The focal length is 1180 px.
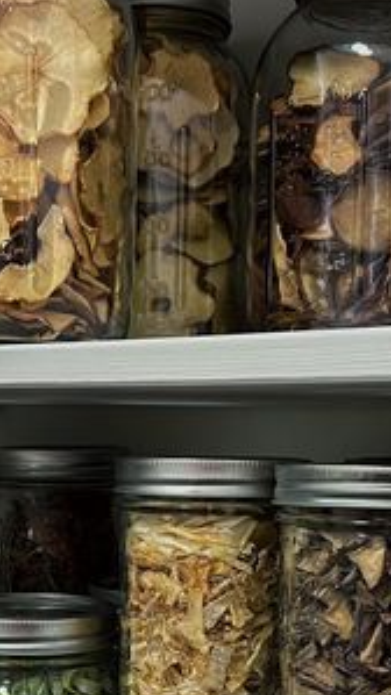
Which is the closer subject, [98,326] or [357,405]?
[98,326]

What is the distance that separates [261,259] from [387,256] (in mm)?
96

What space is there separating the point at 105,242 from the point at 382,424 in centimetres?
34

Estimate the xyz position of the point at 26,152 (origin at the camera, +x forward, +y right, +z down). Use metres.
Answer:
(0.68, -0.10, -0.11)

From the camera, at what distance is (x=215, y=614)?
659mm

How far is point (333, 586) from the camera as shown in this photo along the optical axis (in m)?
0.61

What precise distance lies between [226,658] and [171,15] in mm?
431

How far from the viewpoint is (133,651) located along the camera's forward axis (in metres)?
0.69

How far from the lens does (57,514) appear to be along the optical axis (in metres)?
0.94

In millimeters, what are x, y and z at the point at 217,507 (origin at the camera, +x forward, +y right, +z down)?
(680, 13, 93)

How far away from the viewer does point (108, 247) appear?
2.32ft

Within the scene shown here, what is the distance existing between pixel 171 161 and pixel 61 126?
13cm

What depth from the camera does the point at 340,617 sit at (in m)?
0.60

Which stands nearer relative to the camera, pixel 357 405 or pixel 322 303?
pixel 322 303

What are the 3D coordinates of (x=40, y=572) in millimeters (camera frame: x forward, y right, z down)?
(928, -124, 181)

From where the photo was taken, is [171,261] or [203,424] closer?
[171,261]

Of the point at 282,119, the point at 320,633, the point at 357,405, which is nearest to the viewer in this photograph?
the point at 320,633

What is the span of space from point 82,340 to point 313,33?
23cm

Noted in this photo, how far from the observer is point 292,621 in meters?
0.63

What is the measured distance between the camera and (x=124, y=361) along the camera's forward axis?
0.62 metres

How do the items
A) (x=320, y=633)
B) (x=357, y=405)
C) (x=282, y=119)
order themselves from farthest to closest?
1. (x=357, y=405)
2. (x=282, y=119)
3. (x=320, y=633)

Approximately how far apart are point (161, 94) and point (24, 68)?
14 cm

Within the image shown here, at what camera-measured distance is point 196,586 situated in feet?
2.18
